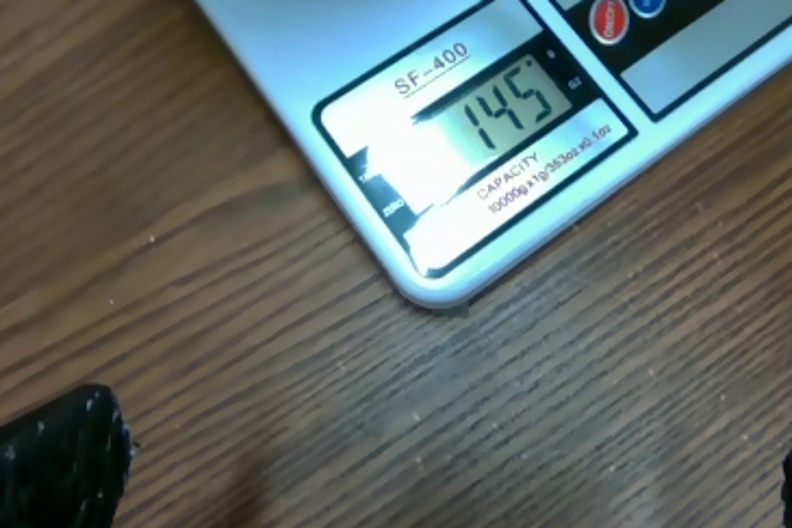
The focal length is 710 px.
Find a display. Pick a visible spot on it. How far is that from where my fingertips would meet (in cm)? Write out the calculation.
Where the fingertips would meet: at (465, 428), depth ~ 9.5 cm
Display: at (515, 103), depth ~ 18.6 cm
Forward = object depth - fingertip depth = 18.6 - 9.5 = 9.1 cm
Right of the fingertips ~ 1.2 cm
Down from the fingertips ~ -5.3 cm
Distance = sqrt(forward**2 + right**2 + down**2) = sqrt(9.1**2 + 1.2**2 + (-5.3)**2) = 10.6 cm
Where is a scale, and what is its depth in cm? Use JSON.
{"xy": [495, 38], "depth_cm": 19.1}
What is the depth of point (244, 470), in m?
0.167
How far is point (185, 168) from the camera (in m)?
0.199
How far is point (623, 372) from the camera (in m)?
0.175
